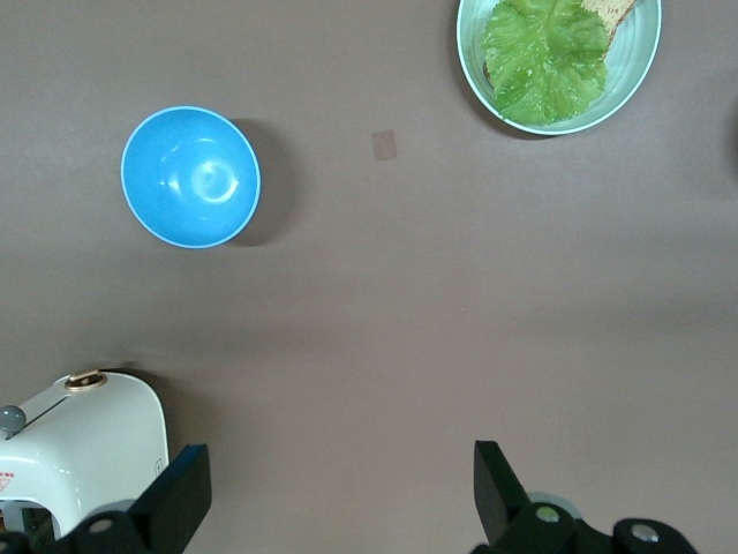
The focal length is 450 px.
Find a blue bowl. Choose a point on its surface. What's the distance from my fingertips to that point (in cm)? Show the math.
Where the fingertips would meet: pixel (344, 451), depth ≈ 16.4 cm
Blue bowl: pixel (190, 178), depth ≈ 46.9 cm
Forward = object depth − fingertip depth = 46.9 − 16.4 = 30.5 cm
Right of the fingertips ≈ -18.1 cm
Down from the fingertips ≈ -17.1 cm
Straight-line distance = √(forward² + right² + down²) = √(30.5² + (-18.1)² + (-17.1)²) = 39.4 cm
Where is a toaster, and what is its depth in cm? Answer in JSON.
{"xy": [83, 449], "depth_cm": 40.0}
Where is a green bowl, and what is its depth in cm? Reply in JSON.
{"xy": [634, 45], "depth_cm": 44.2}
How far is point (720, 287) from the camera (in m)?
0.51
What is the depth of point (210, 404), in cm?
53.4
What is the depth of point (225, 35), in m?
0.45
